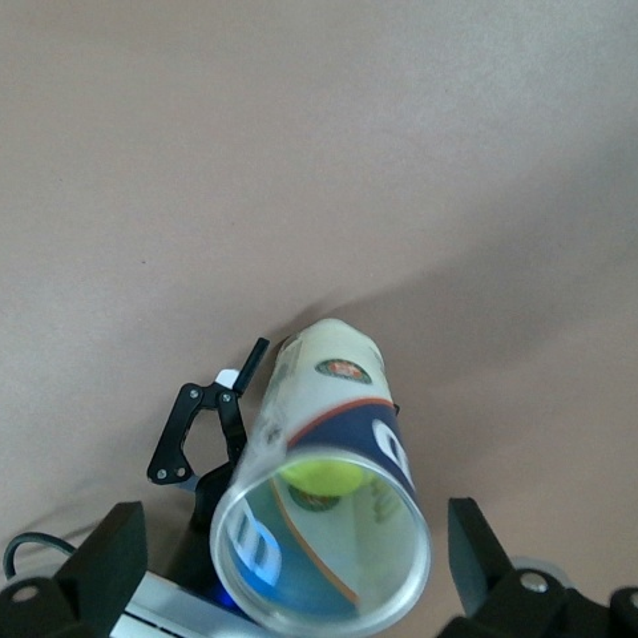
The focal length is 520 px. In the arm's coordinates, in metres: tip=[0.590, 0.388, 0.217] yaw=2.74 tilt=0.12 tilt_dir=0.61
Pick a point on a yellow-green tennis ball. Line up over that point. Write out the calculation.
Yellow-green tennis ball: pixel (326, 477)
Where the gripper would land: (305, 471)
Offset right in the picture ≈ 0.005 m
Offset up in the picture ≈ -0.026 m
Picture right, in the arm's axes = (cos(yaw), sin(yaw)) = (cos(2.74), sin(2.74)) = (-0.920, 0.391)
Picture up, in the arm's axes = (-sin(yaw), cos(yaw)) = (-0.391, -0.920)
Move = offset right × picture right + offset up × picture up = 0.005 × (-0.920, 0.391) + (-0.026) × (-0.391, -0.920) = (0.006, 0.026) m
New position = tip + move = (0.590, 0.388) + (0.006, 0.026) = (0.596, 0.414) m
Length of the move = √(0.006² + 0.026²) = 0.027 m
Already lined up (within 0.02 m)? 0.027 ≥ 0.02, so no
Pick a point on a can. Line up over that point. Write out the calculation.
Can: pixel (320, 544)
Where the gripper would land: (305, 471)
Offset right in the picture ≈ 0.003 m
Offset up in the picture ≈ -0.046 m
Picture right, in the arm's axes = (cos(yaw), sin(yaw)) = (cos(2.74), sin(2.74)) = (-0.920, 0.391)
Picture up, in the arm's axes = (-sin(yaw), cos(yaw)) = (-0.391, -0.920)
Move = offset right × picture right + offset up × picture up = 0.003 × (-0.920, 0.391) + (-0.046) × (-0.391, -0.920) = (0.015, 0.043) m
New position = tip + move = (0.590, 0.388) + (0.015, 0.043) = (0.605, 0.431) m
Length of the move = √(0.015² + 0.043²) = 0.046 m
Already lined up (within 0.02 m)? 0.046 ≥ 0.02, so no
